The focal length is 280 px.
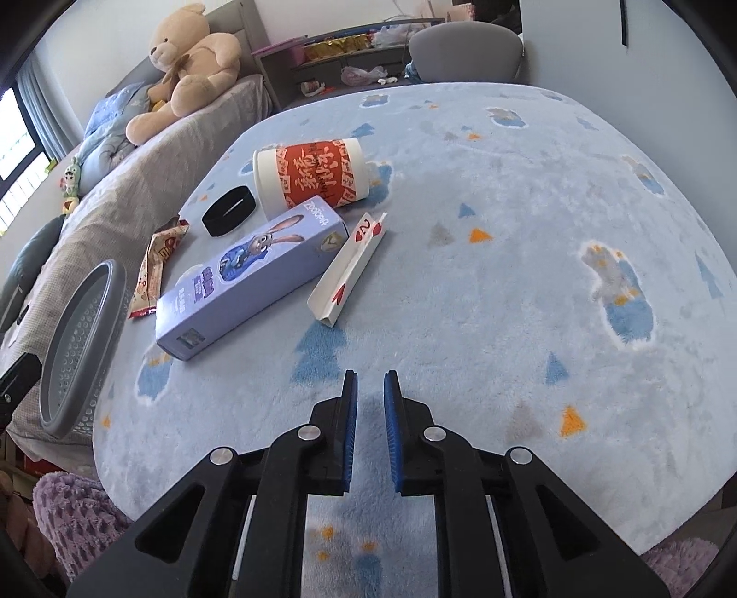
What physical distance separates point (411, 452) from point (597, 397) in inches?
4.48

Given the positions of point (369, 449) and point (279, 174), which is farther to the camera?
point (279, 174)

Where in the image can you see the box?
(249, 281)

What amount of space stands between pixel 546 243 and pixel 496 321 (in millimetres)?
77

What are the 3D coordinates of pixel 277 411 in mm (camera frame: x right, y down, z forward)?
(-51, 57, 143)

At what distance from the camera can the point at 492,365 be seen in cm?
13.3

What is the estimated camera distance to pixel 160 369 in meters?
0.176

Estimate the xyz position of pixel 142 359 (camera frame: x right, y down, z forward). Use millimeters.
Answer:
(-200, 45, 187)

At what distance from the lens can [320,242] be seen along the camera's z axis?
0.554ft

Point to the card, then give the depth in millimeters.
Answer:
(350, 265), 174 millimeters

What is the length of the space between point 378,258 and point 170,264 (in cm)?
23.3

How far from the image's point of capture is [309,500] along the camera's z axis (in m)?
0.113

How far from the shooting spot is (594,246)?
0.510ft

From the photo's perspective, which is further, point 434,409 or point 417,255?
point 417,255

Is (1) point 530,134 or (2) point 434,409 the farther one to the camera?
(1) point 530,134

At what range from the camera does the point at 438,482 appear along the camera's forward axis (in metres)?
0.061

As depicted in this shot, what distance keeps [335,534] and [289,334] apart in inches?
4.64

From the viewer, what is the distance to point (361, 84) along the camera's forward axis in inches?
38.43

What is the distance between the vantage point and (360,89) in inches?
37.59
